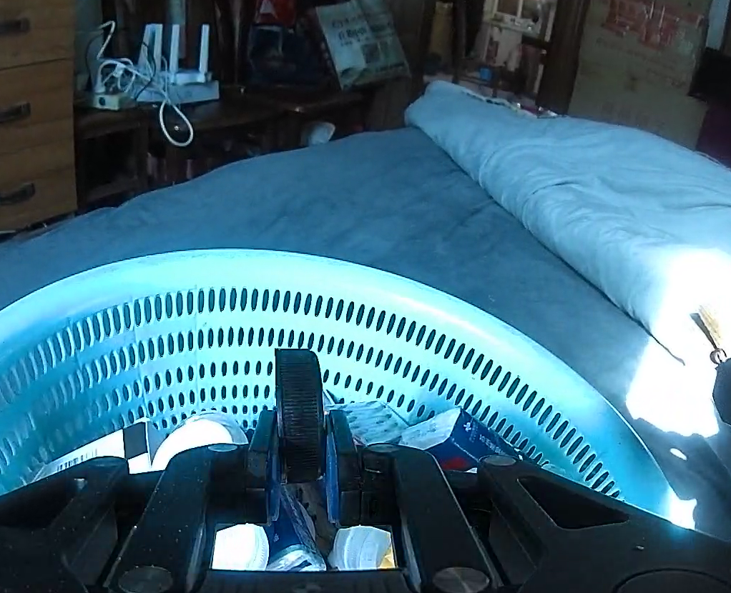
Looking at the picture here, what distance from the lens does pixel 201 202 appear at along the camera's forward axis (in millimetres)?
672

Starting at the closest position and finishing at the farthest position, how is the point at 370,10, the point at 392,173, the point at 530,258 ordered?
the point at 530,258
the point at 392,173
the point at 370,10

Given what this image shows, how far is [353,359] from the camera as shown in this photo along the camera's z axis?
368mm

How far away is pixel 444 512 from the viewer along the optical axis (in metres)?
0.077

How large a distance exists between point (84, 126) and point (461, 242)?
0.967 m

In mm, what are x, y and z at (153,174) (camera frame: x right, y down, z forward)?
(-600, -351, 1415)

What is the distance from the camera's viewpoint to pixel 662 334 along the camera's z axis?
0.586m

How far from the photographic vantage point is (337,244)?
64.3 centimetres

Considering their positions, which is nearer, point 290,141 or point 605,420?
point 605,420

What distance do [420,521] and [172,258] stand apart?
280 millimetres

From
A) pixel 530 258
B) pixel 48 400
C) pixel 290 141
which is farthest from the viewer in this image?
pixel 290 141

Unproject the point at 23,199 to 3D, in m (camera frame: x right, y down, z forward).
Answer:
(-0.796, -0.230, 1.054)

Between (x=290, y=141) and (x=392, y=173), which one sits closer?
(x=392, y=173)

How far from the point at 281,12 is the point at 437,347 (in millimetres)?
1901

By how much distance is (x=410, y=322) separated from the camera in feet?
1.185

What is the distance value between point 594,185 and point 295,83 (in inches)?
54.30

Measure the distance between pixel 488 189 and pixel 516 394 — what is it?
63.9cm

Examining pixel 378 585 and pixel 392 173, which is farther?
pixel 392 173

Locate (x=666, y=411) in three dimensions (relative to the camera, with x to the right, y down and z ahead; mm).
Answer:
(325, 121, 499)

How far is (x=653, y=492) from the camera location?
0.240 m

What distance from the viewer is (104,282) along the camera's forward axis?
0.928 feet

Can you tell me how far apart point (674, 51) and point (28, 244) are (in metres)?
1.789

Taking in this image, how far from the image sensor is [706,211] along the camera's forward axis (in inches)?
29.29
